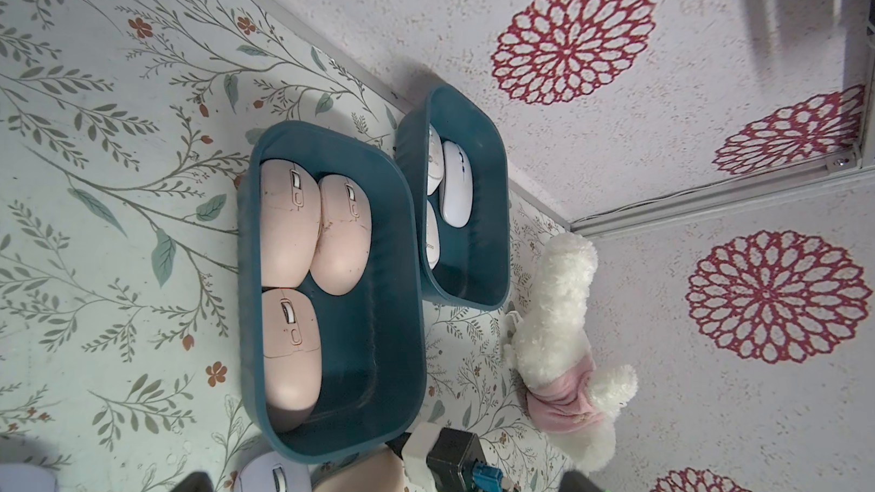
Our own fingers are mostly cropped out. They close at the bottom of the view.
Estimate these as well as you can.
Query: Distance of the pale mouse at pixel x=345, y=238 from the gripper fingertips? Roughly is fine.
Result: 11 inches
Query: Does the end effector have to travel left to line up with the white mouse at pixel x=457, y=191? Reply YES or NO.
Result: NO
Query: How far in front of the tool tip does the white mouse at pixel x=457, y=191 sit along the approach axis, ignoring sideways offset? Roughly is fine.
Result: 17 inches
